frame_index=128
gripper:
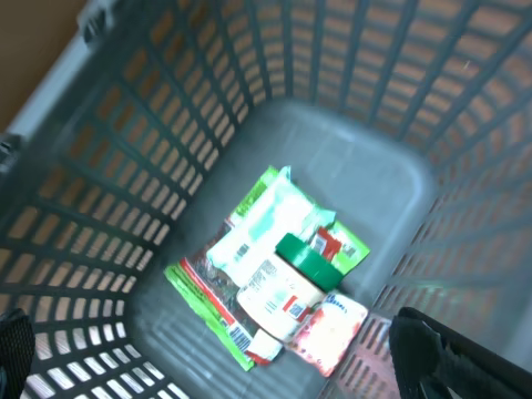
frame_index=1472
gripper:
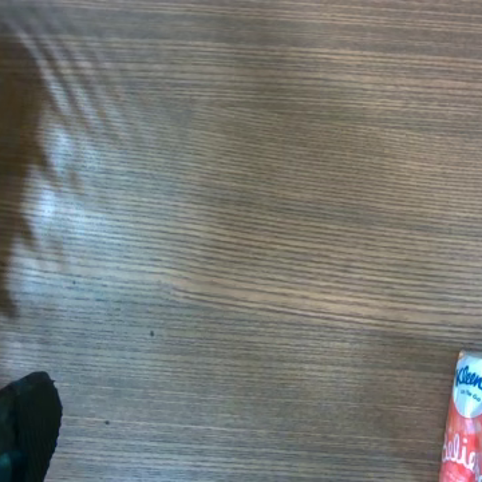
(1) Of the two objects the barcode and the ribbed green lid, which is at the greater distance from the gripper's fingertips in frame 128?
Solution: barcode
